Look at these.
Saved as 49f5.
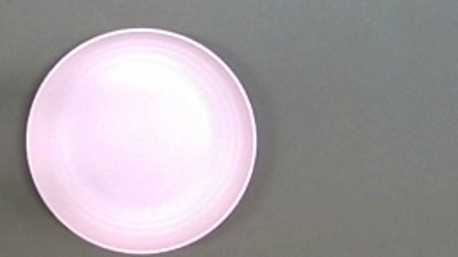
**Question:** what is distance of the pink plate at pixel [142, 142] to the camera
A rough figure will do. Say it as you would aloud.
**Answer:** Twenty-four inches

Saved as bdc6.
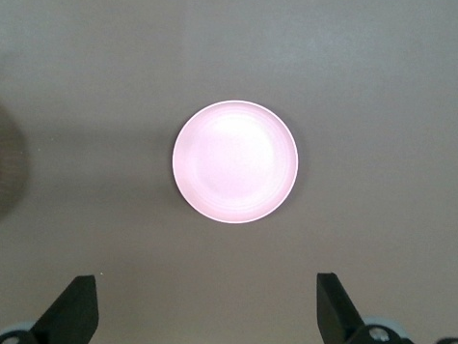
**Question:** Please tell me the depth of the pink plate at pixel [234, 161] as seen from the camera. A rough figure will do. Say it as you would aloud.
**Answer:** Twenty-four inches

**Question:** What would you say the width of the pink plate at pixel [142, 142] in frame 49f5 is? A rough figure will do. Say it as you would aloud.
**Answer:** Eight inches

